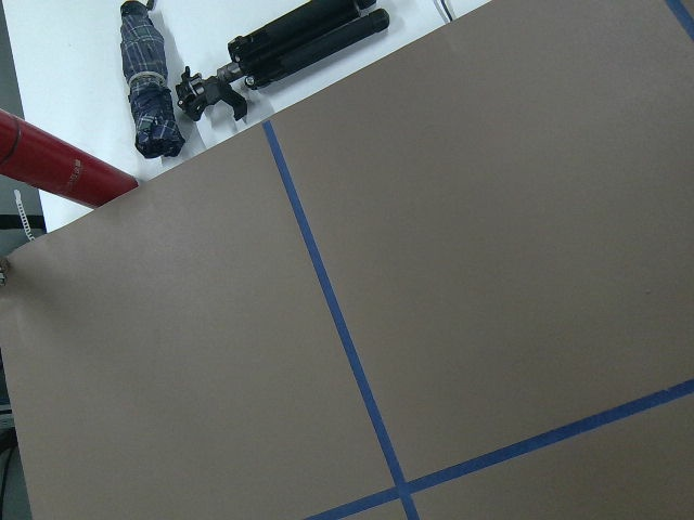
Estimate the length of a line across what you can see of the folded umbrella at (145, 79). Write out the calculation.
Actual size: about 5.3 cm
Endpoints: (127, 83), (167, 75)
Size in pixels = sqrt((167 - 127)^2 + (83 - 75)^2) = 41 px
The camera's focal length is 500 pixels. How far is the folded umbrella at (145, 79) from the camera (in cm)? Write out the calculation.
Distance = focal length * actual size / size in pixels = 500 * 5.3 / 41 = 64.6 cm
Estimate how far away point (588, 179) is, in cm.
45.4
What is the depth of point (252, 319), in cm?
52.0
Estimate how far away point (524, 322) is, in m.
0.45
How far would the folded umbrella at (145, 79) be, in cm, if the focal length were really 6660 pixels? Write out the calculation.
Distance = focal length * actual size / size in pixels = 6660 * 5.3 / 41 = 860.9 cm
